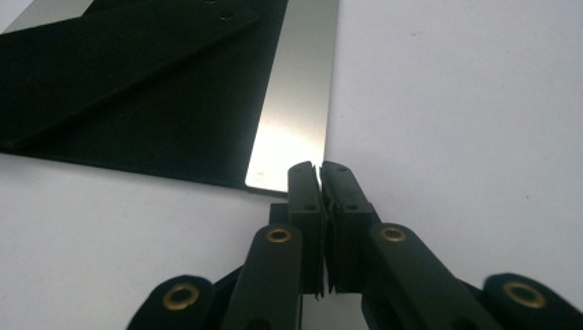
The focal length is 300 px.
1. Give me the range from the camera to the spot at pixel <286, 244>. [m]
About 0.065 metres from the camera.
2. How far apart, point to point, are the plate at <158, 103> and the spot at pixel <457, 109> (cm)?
Close to 13.6 centimetres.
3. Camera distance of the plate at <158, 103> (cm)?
The depth is 12.0 centimetres.
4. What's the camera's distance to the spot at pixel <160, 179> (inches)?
Somewhere near 4.2 inches.
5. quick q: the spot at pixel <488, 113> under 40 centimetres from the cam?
Yes
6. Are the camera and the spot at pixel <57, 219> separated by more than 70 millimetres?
Yes
